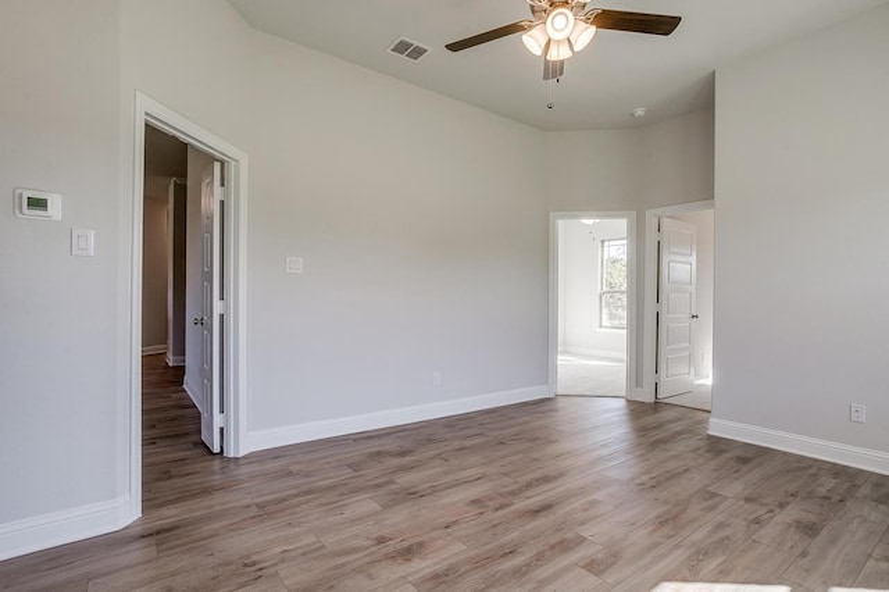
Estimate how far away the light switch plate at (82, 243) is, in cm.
205.3
